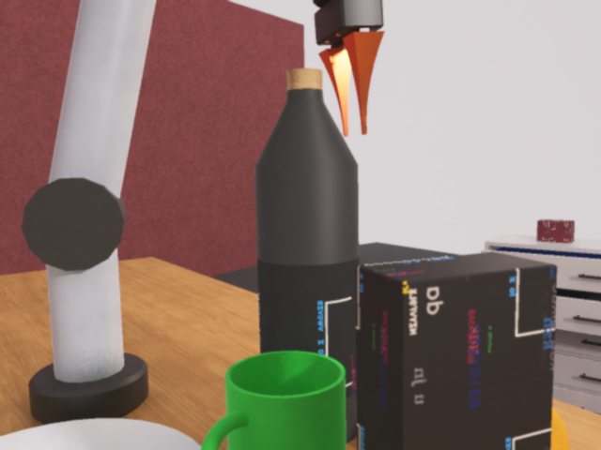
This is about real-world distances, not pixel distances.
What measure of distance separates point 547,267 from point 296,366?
21.6cm

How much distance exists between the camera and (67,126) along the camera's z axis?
48.1 cm

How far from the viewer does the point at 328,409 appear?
33.6 cm

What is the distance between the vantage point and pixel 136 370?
1.720 ft

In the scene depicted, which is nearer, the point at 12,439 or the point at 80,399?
the point at 12,439

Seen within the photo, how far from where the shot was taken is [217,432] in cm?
31.6

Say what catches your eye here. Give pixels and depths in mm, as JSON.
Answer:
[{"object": "bottle", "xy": [308, 234], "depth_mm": 415}]

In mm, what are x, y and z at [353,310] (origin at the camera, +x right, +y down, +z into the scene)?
(44, 71, 442)

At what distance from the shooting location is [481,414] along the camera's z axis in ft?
0.780

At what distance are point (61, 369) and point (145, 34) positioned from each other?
0.325 meters

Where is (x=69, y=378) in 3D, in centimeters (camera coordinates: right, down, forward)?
(-21.7, 14.4, 49.9)

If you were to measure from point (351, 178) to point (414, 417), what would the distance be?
9.32 inches

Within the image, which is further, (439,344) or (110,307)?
(110,307)

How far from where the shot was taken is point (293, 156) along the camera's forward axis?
1.358 ft

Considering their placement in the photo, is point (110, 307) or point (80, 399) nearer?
point (80, 399)

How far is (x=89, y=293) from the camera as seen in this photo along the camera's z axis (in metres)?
0.493

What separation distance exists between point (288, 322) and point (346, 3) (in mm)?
314

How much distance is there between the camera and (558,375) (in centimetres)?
203.6
